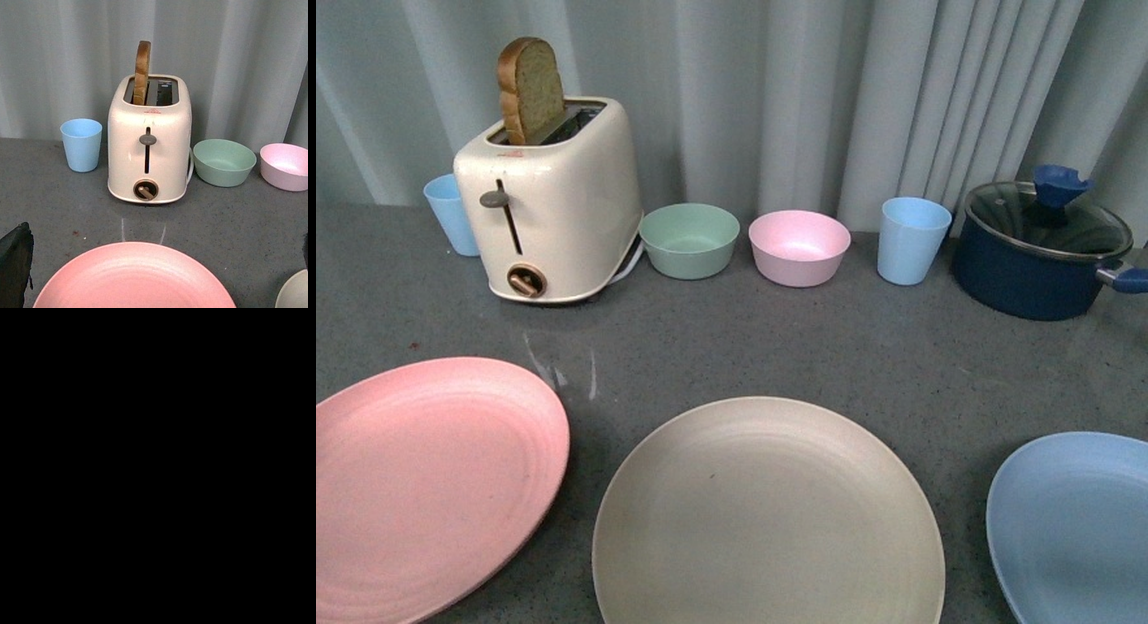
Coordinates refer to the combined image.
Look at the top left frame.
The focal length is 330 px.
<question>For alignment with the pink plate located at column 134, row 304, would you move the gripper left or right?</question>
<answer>left</answer>
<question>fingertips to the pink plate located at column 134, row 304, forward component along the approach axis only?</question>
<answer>about 18.5 cm</answer>
